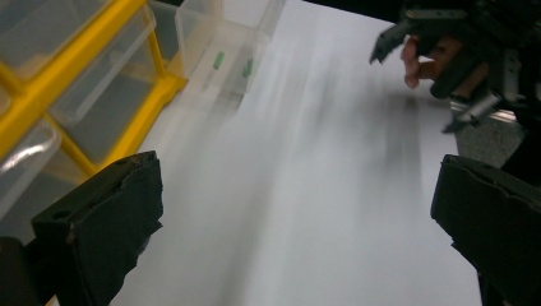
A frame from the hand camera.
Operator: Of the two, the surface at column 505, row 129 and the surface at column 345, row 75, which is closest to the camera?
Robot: Of the surface at column 505, row 129 and the surface at column 345, row 75, nearest the camera position is the surface at column 345, row 75.
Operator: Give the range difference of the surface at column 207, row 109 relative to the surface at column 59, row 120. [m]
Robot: The surface at column 207, row 109 is more remote from the camera than the surface at column 59, row 120 by 0.142m.
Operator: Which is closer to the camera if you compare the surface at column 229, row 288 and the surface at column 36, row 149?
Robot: Between the surface at column 229, row 288 and the surface at column 36, row 149, the one more in the foreground is the surface at column 36, row 149.
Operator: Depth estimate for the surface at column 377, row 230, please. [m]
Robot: The depth of the surface at column 377, row 230 is 0.254m.
